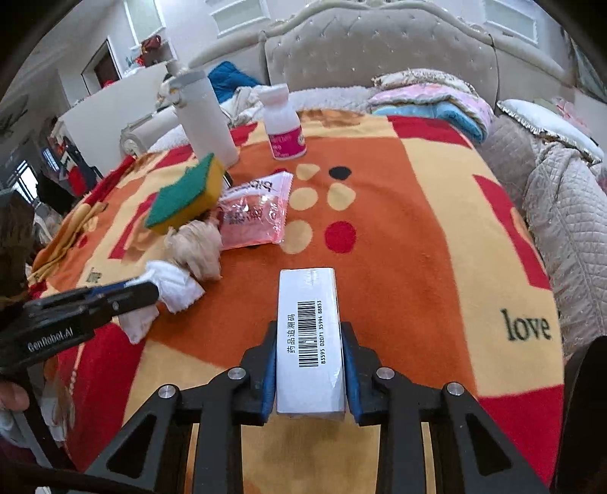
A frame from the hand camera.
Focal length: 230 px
Query: Find the distance between the spot at pixel <180, 281> and the camera.
Result: 0.162 m
Query: Check whether the spot at pixel <262, 184> lies at a greater depth than the spot at pixel <421, 119>. Return a boolean.
Result: false
Query: depth check: the spot at pixel <280, 106> vs the spot at pixel <241, 326>, which is farther
Result: the spot at pixel <280, 106>
Query: Is the spot at pixel <397, 266> in excess of 0.3 m from the lens? Return a boolean.
Result: false
Query: Estimate the distance that separates the spot at pixel <262, 184> and the spot at pixel <280, 106>.
Result: 0.141 m
